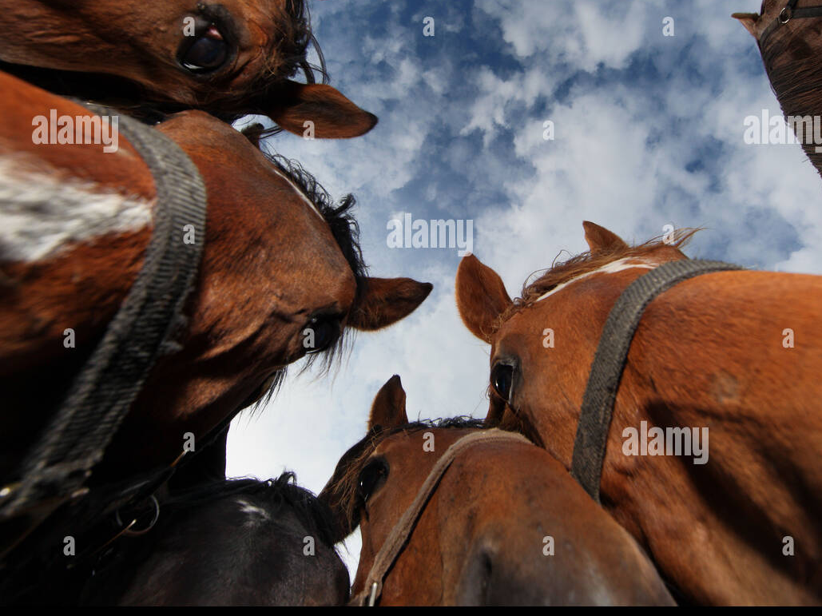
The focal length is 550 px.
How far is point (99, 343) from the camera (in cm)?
35.7
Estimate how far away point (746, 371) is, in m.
0.365
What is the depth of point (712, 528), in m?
0.407
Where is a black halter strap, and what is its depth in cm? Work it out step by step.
Location: (617, 363)
Opposite edges: (571, 470), (673, 261)
Size in pixels = √((673 - 571)² + (470 - 261)²) = 233 px
True size ≈ 20.0 cm
Distance = focal length · true size / size in pixels = 550 · 20.0 / 233 = 47.2 cm
